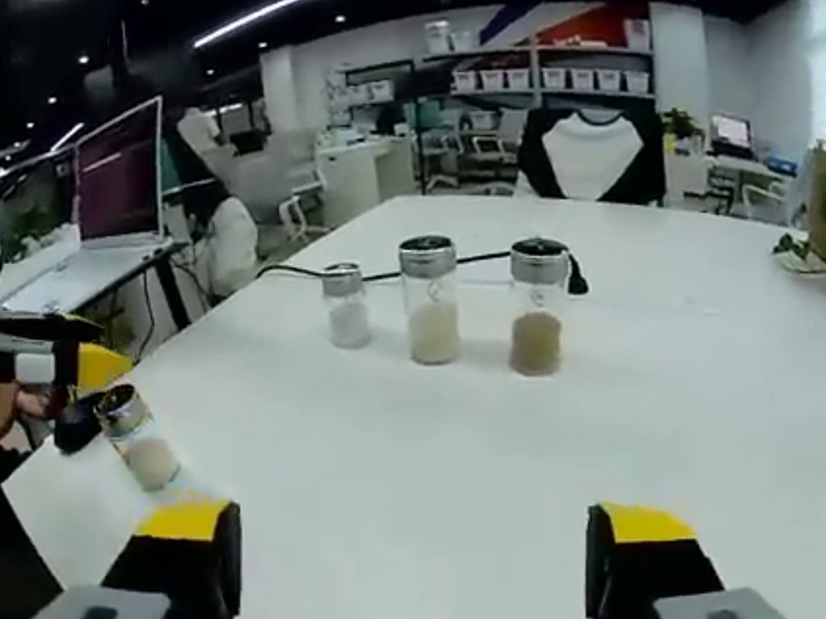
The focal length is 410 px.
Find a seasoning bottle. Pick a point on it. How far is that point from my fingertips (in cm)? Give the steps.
Where the fingertips would meet: pixel (446, 493), depth ≈ 12.8 cm
Seasoning bottle: pixel (428, 256), depth ≈ 37.1 cm
Forward = object depth - fingertip depth = 37.1 - 12.8 = 24.3 cm
Right of the fingertips ≈ 0.3 cm
Down from the fingertips ≈ -11.8 cm
Distance = √(forward² + right² + down²) = √(24.3² + 0.3² + (-11.8)²) = 27.0 cm
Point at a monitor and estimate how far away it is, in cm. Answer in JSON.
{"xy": [116, 159], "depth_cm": 55.1}
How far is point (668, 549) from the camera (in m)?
0.069
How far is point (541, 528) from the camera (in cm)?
24.1
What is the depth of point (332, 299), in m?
0.440
